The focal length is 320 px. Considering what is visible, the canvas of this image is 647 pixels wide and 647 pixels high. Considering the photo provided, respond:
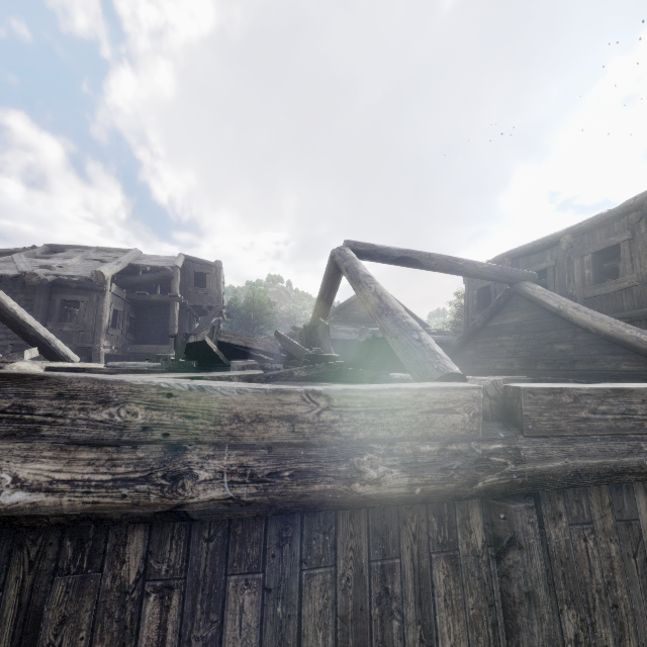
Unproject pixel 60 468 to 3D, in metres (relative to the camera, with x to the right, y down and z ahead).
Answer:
(-1.50, 0.83, 1.85)

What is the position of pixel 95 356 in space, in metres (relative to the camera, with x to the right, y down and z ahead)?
(-9.74, 1.40, 13.83)

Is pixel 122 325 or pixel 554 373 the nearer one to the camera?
pixel 554 373

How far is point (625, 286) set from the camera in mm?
8180

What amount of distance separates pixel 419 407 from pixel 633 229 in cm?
954

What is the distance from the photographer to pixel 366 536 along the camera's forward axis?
227cm

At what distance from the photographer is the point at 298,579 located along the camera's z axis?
212 centimetres

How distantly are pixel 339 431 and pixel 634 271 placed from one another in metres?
9.80

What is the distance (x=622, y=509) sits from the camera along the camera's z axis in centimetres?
275

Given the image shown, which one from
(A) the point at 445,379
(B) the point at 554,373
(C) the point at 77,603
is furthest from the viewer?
(B) the point at 554,373

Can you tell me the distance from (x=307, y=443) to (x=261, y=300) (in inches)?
1470

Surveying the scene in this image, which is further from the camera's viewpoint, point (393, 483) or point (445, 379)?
point (445, 379)

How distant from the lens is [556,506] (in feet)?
8.66

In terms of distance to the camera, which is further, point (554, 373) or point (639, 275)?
point (639, 275)

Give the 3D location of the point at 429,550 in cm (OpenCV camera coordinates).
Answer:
(77, 164, 234)

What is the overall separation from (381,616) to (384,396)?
4.74ft

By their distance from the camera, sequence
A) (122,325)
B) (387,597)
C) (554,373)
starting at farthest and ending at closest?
(122,325) → (554,373) → (387,597)

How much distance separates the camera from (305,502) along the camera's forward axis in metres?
2.14

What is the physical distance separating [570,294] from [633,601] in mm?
9004

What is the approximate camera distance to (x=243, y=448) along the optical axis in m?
2.15

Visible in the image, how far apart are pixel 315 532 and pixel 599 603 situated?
236cm

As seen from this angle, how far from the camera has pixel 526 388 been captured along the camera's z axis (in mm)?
2740

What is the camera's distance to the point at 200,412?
2.15 meters
